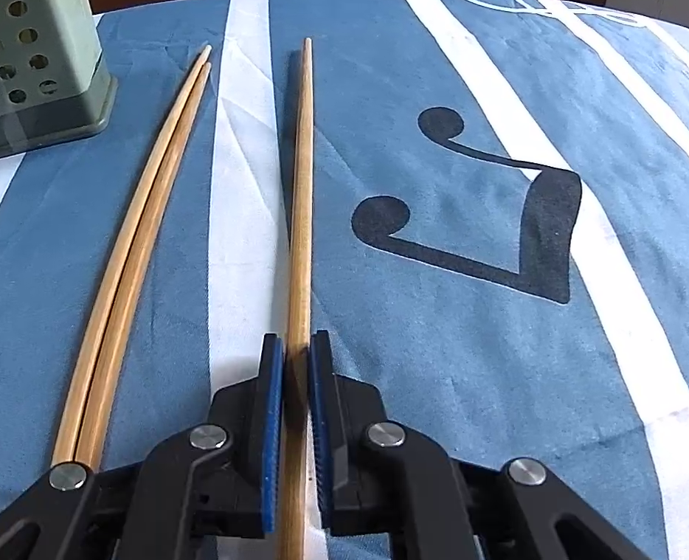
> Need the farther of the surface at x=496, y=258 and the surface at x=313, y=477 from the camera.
The surface at x=496, y=258
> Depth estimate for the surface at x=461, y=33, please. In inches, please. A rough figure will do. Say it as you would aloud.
Ten inches
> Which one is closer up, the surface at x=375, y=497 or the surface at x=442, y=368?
The surface at x=375, y=497
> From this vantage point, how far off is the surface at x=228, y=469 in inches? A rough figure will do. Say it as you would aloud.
Three inches
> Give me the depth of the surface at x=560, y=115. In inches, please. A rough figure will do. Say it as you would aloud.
Nine inches
